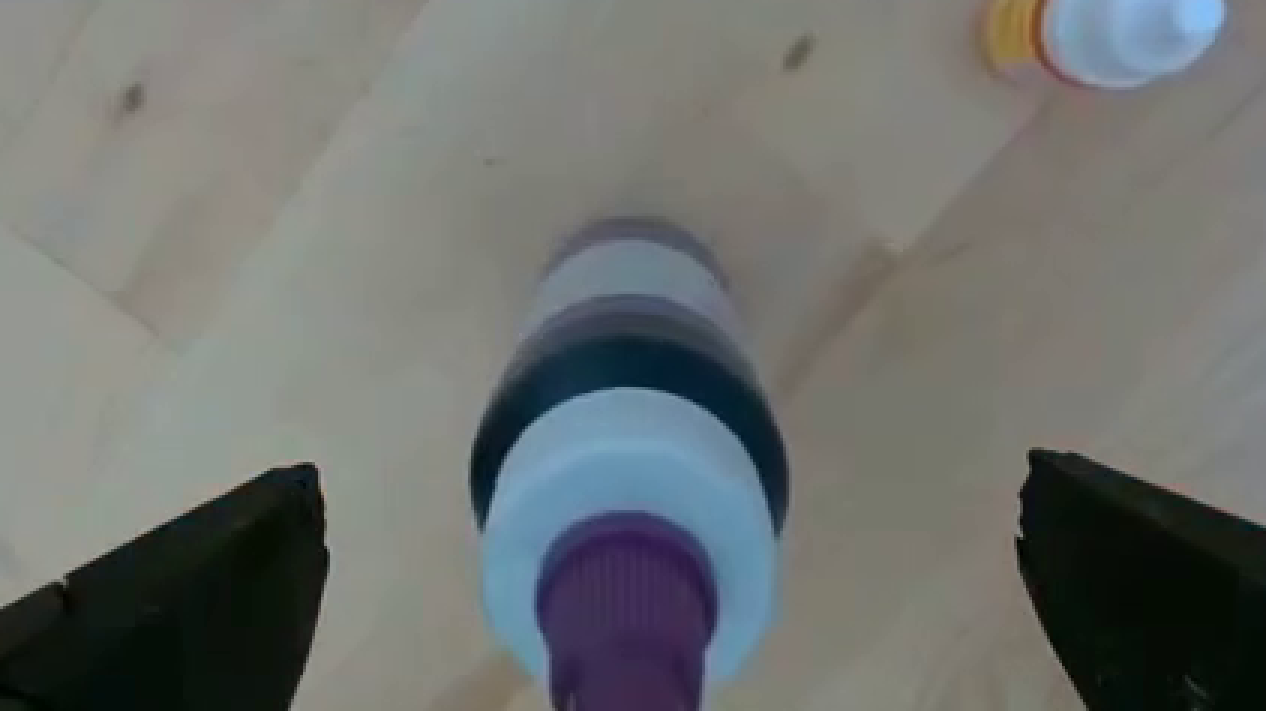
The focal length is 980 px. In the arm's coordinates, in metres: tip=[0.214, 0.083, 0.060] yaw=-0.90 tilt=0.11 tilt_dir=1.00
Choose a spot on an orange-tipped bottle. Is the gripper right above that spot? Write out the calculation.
Orange-tipped bottle: pixel (1099, 22)
Where the gripper would land: (665, 481)
Gap right in the picture ≈ 0.056 m
Gap up in the picture ≈ 0.051 m
Picture right, in the arm's axes = (cos(yaw), sin(yaw)) = (cos(-0.90), sin(-0.90)) = (0.622, -0.783)
Picture up, in the arm's axes = (-sin(yaw), cos(yaw)) = (0.783, 0.622)
Move = gap right * picture right + gap up * picture up = 0.056 * (0.622, -0.783) + 0.051 * (0.783, 0.622) = (0.075, -0.012) m
New position = tip + move = (0.214, 0.083) + (0.075, -0.012) = (0.289, 0.071) m
Length of the move = sqrt(0.075^2 + (-0.012)^2) = 0.076 m
Lined up (within 0.02 m)? 0.076 >= 0.02, so no
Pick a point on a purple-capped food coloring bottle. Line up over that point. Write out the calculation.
Purple-capped food coloring bottle: pixel (628, 517)
Where the gripper would land: (665, 481)
Gap right in the picture ≈ -0.005 m
Gap up in the picture ≈ 0.010 m (measured in the arm's xy plane; from this camera angle, the point appears below the landing spot)
Picture right, in the arm's axes = (cos(yaw), sin(yaw)) = (cos(-0.90), sin(-0.90)) = (0.622, -0.783)
Picture up, in the arm's axes = (-sin(yaw), cos(yaw)) = (0.783, 0.622)
Move = gap right * picture right + gap up * picture up = -0.005 * (0.622, -0.783) + 0.010 * (0.783, 0.622) = (0.005, 0.010) m
New position = tip + move = (0.214, 0.083) + (0.005, 0.010) = (0.219, 0.093) m
Length of the move = sqrt(0.005^2 + 0.010^2) = 0.011 m
Lined up already (within 0.02 m)? 0.011 < 0.02, so yes
